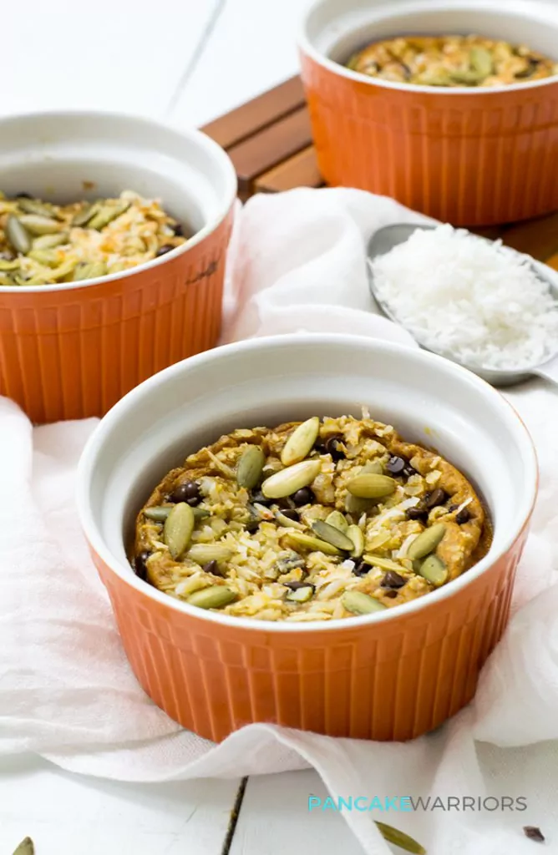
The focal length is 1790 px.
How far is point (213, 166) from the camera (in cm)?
49.6
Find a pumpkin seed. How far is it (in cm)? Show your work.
Location: (178, 529)
Edges: (175, 560), (183, 502)
Apparent span = √((183 - 175)² + (560 - 502)²) = 59 px
Real span ≈ 1.3 cm
Depth = focal length × real span / apparent span = 1790 × 1.3 / 59 = 39.4 cm
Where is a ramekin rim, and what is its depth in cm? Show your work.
Location: (295, 627)
Edges: (76, 500), (535, 479)
Apparent span = √((535 - 76)² + (500 - 479)²) = 459 px
Real span ≈ 9.6 cm
Depth = focal length × real span / apparent span = 1790 × 9.6 / 459 = 37.4 cm
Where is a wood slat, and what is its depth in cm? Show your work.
Location: (256, 113)
Edges: (212, 139), (302, 88)
Apparent span = √((302 - 212)² + (139 - 88)²) = 103 px
Real span ≈ 3.5 cm
Depth = focal length × real span / apparent span = 1790 × 3.5 / 103 = 60.8 cm
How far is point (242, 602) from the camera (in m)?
0.374
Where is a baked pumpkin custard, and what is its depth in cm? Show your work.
Location: (308, 523)
Edges: (136, 533), (483, 510)
Apparent span = √((483 - 136)² + (533 - 510)²) = 348 px
Real span ≈ 7.7 cm
Depth = focal length × real span / apparent span = 1790 × 7.7 / 348 = 39.6 cm
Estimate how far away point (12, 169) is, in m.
0.512
